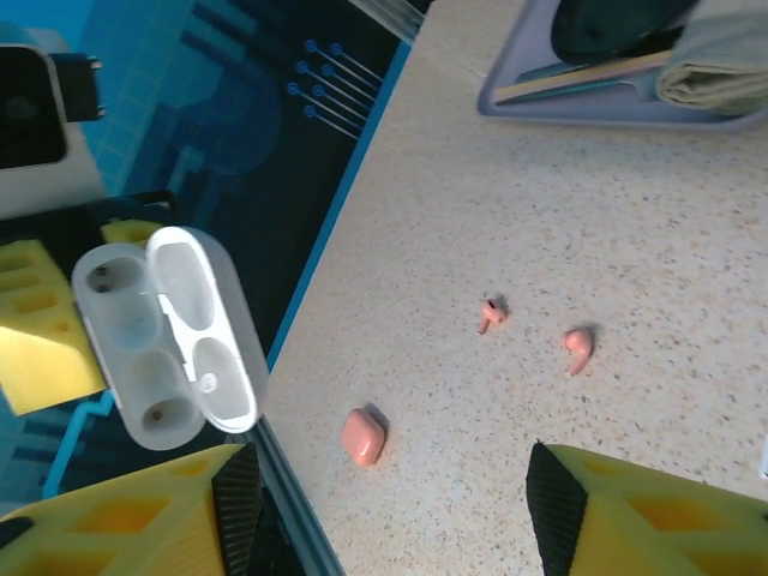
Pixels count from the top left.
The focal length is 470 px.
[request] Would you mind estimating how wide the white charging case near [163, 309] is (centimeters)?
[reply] 4.3
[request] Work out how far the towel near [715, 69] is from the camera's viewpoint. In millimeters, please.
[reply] 245
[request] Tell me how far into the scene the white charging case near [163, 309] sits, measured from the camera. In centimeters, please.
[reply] 13.3
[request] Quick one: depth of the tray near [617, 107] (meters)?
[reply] 0.363
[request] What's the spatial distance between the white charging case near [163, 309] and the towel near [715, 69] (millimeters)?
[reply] 290
